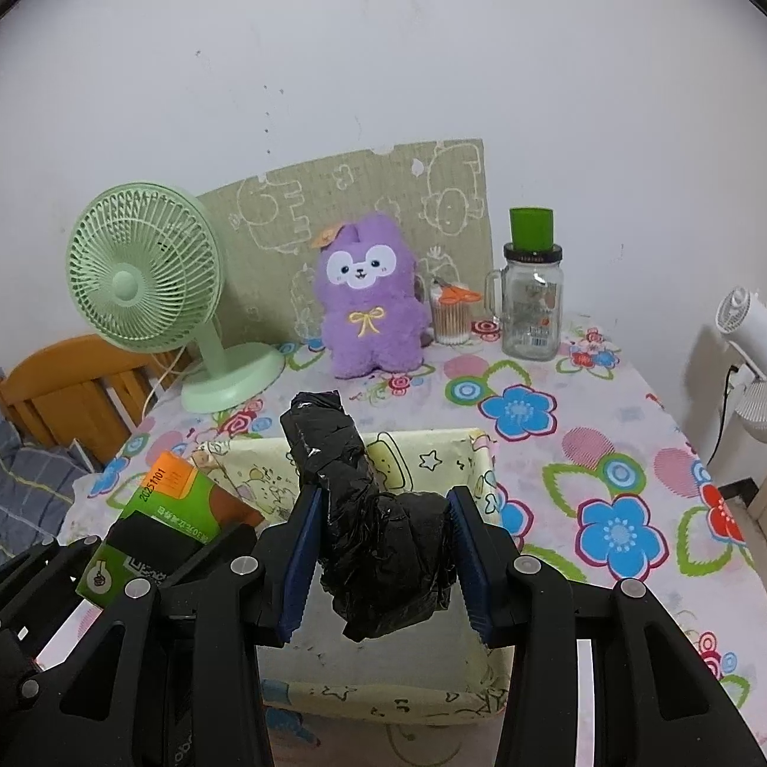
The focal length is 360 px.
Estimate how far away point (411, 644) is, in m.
0.191
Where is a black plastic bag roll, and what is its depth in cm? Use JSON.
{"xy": [386, 555], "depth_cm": 10.1}
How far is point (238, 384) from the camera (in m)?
0.469
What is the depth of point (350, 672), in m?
0.179
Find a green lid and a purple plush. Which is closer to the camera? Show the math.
Green lid: at (533, 225), depth ≈ 34.3 cm
Purple plush: at (373, 325), depth ≈ 43.0 cm
Comparison: 34.3 < 43.0
Answer: green lid
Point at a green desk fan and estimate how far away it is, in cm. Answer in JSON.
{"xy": [143, 254], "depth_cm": 29.5}
